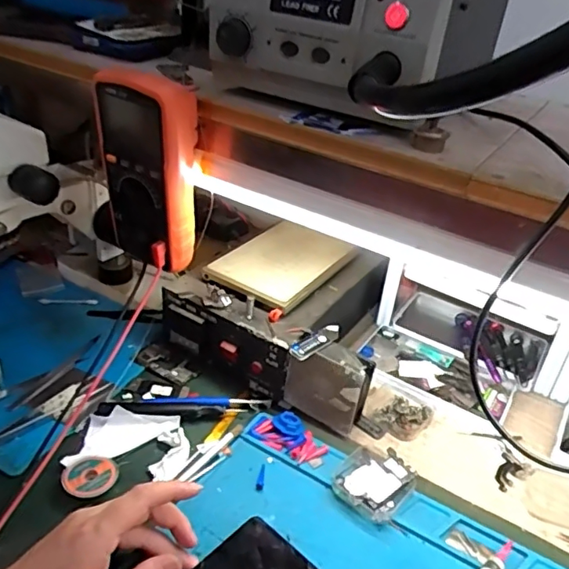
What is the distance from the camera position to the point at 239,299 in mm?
596

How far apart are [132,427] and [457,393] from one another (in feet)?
1.186

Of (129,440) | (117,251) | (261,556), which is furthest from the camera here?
(117,251)

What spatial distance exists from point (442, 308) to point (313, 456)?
0.356 m

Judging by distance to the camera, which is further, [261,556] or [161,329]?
[161,329]

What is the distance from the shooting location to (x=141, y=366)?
619 millimetres

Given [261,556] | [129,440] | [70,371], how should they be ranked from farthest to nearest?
[70,371], [129,440], [261,556]

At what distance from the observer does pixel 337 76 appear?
1.407ft

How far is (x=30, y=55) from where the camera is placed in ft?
1.884

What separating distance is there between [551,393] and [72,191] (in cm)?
58.2

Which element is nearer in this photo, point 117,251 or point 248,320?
point 248,320

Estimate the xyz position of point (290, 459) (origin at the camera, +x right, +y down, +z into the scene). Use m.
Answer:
(0.006, 0.167, 0.523)

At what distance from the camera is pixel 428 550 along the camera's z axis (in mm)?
461

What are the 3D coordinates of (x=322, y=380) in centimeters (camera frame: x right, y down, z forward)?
(3.9, 9.8, 55.6)

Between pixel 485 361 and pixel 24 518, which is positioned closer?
pixel 24 518

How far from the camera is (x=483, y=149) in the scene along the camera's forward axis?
0.419 meters

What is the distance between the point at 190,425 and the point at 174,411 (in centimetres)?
2.2

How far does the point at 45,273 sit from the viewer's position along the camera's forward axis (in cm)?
75.2

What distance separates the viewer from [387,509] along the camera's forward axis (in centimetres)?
48.2

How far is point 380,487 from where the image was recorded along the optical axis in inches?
19.45

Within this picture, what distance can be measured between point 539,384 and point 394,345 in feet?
0.571

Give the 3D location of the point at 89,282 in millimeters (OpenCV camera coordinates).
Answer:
(-257, -3, 722)

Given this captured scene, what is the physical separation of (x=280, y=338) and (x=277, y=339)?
1.4 cm
